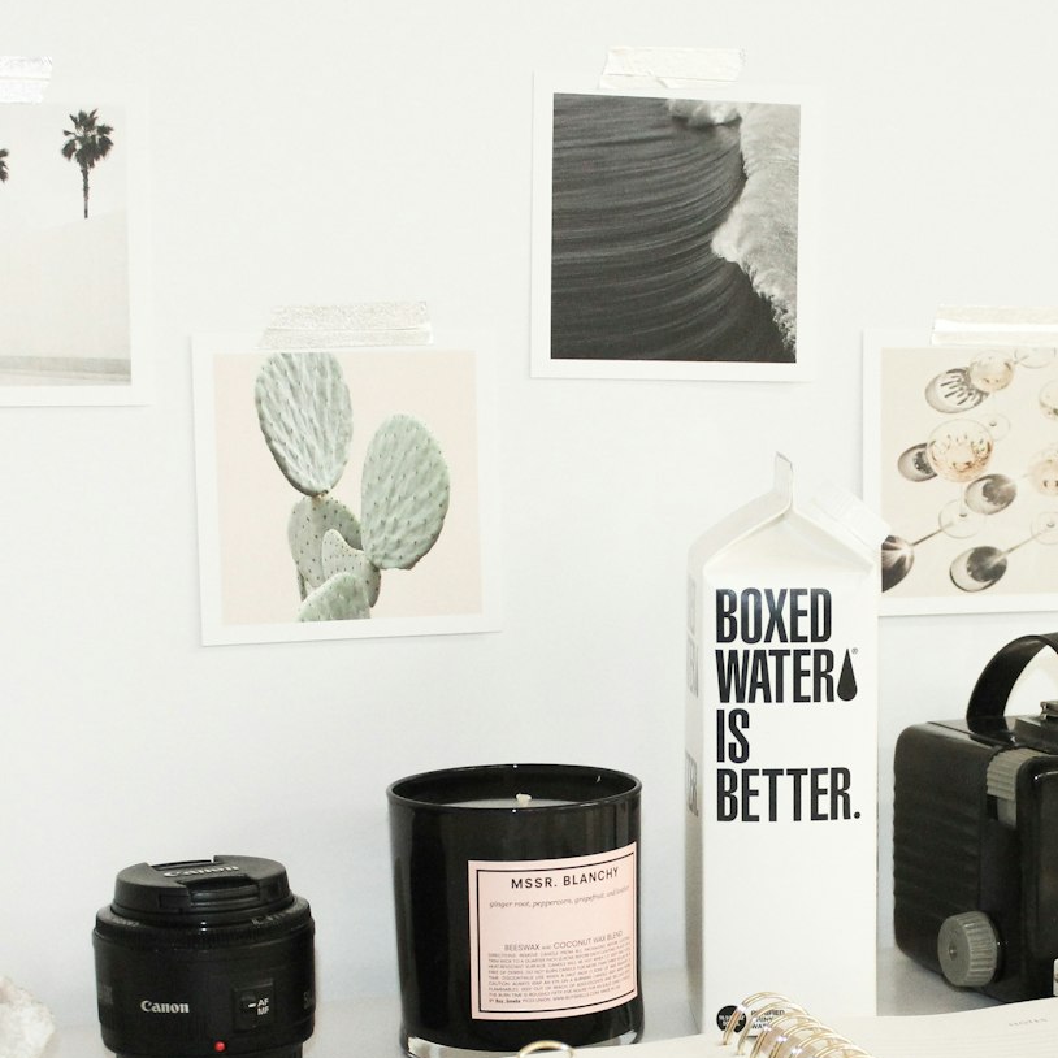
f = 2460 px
Question: width of the boxed water carton? [centimetres] Return JSON.
Answer: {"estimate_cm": 6}

Question: Check the length of the lens cap. [centimetres] Return JSON.
Answer: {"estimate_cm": 5}

Question: Jaw opening for the black candle jar? [centimetres] Return JSON.
Answer: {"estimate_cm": 8}

Question: how long is the white tape piece @ (347, 325) actually, not in the image
[centimetres] Return JSON.
Answer: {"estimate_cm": 6}

Question: The boxed water carton, length end to end? [centimetres] Return JSON.
Answer: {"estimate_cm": 17}

Question: Along the viewing direction, how far away is the canon camera lens? [centimetres] Return JSON.
Answer: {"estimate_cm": 76}

